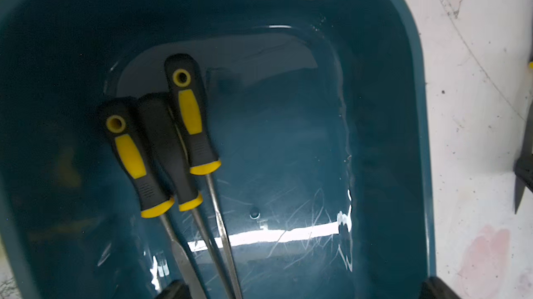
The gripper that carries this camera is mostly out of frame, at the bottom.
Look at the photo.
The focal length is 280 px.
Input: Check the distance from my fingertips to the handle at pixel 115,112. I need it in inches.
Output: ~4.8 inches
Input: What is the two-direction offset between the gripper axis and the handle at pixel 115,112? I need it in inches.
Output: 3.7 inches left, 1.4 inches up
